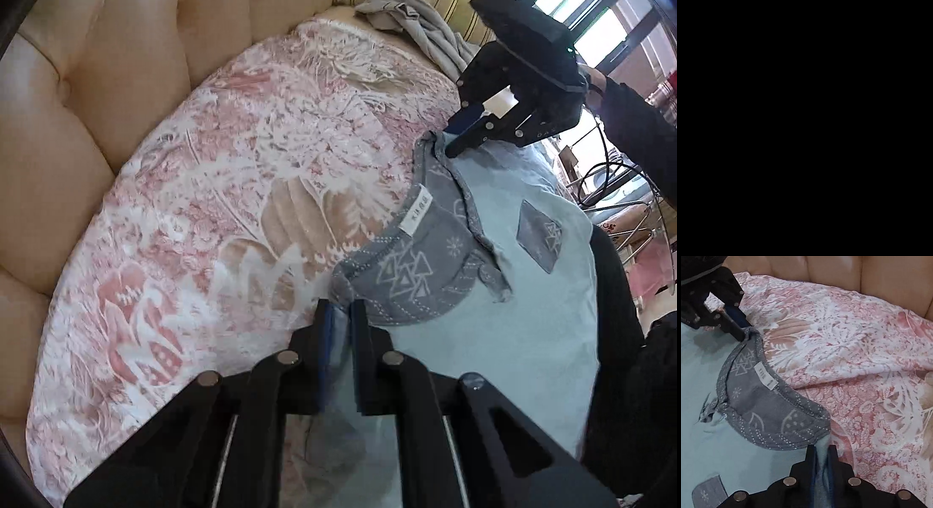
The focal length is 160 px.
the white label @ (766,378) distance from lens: 15.6 centimeters.
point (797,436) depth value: 12.1 centimeters.
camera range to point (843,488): 6.9 centimeters.
